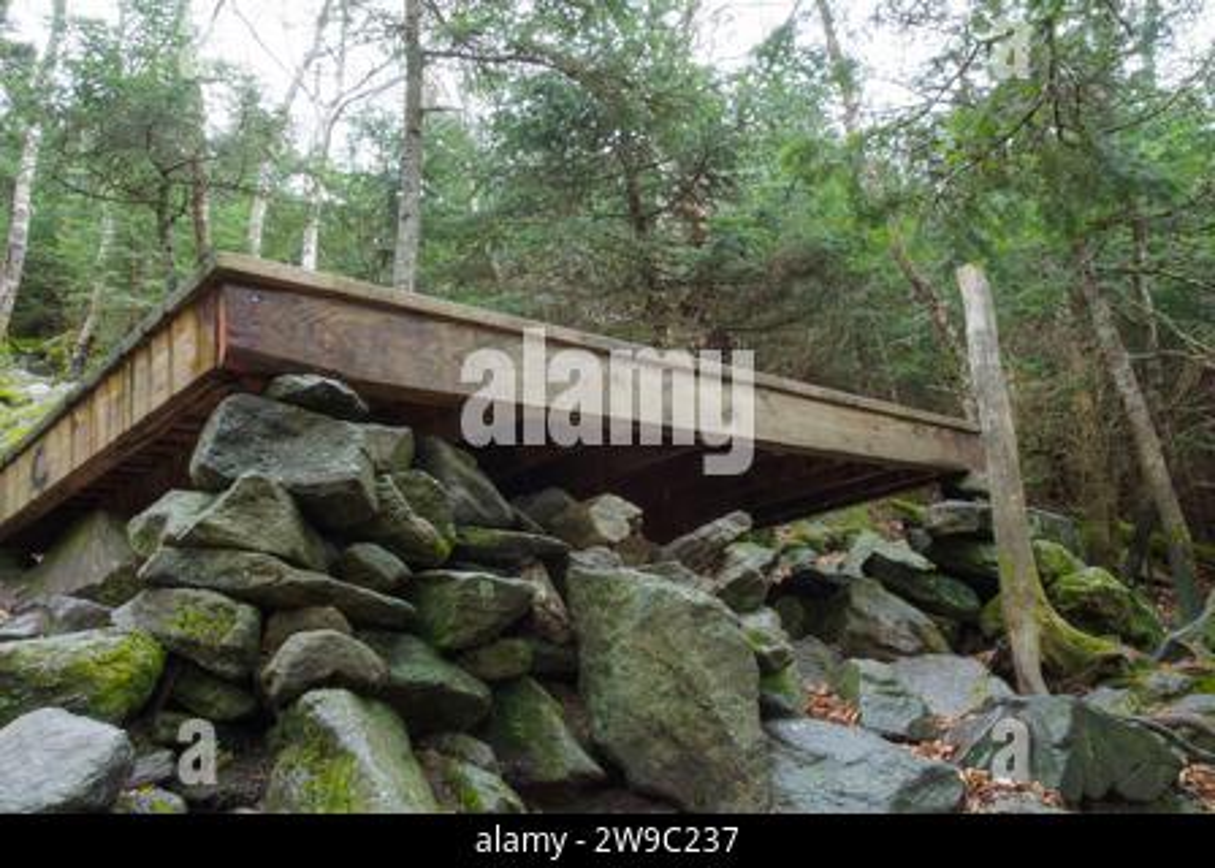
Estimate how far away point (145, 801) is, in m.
2.402
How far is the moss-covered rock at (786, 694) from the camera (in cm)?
392.2
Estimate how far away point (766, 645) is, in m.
4.008
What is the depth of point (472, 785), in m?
2.779
